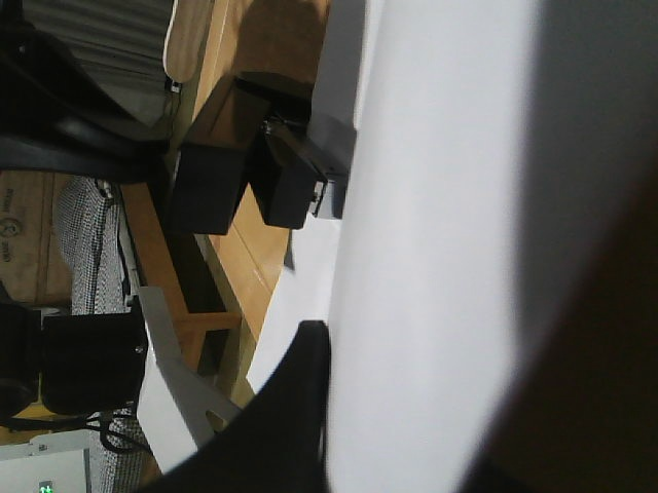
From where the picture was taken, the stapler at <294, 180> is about 169 millimetres away.
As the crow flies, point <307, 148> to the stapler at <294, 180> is 28 millimetres.
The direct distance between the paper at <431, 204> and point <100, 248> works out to 2127 millimetres.
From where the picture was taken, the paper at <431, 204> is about 64 millimetres away.
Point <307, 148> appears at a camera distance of 193 millimetres.
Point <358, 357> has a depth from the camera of 79 millimetres.
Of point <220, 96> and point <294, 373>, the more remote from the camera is point <220, 96>.
